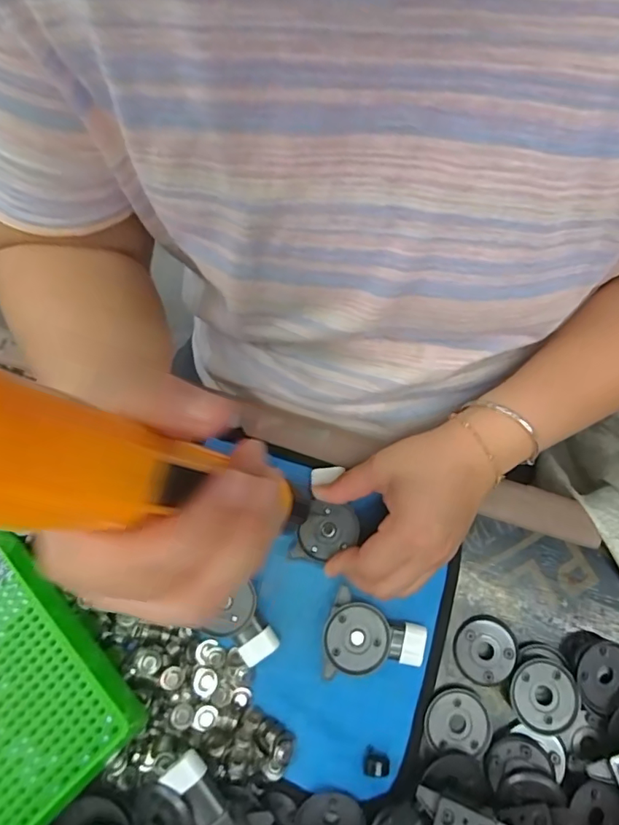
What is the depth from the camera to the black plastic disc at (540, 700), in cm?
32.1
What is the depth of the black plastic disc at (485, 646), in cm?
33.7
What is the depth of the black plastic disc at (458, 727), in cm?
32.7
